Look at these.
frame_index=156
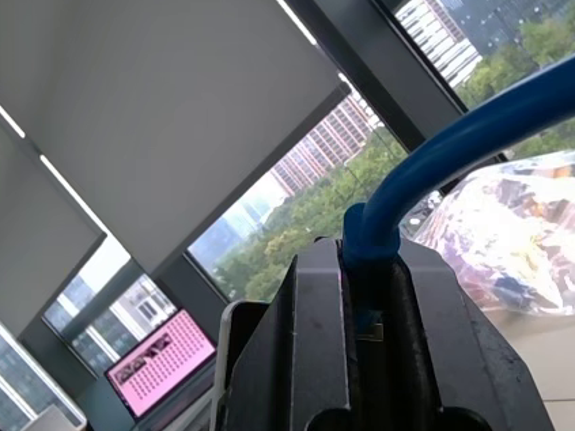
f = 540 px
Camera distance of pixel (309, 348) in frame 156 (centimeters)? 6.3 centimeters
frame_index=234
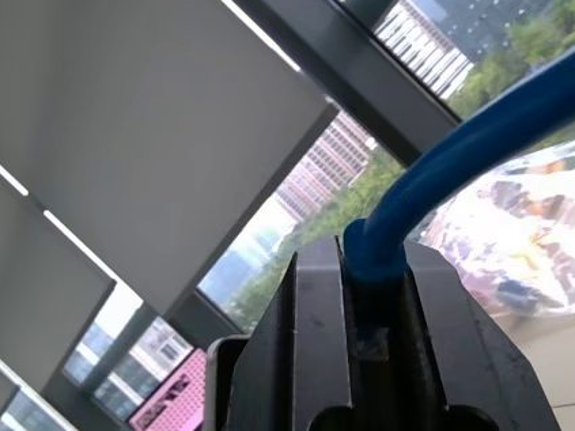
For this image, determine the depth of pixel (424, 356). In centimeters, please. 6.4 centimeters
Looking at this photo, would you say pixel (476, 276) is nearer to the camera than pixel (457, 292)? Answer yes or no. no
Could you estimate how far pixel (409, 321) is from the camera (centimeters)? 7.0 centimeters
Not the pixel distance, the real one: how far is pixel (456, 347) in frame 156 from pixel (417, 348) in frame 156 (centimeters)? 0.5 centimeters
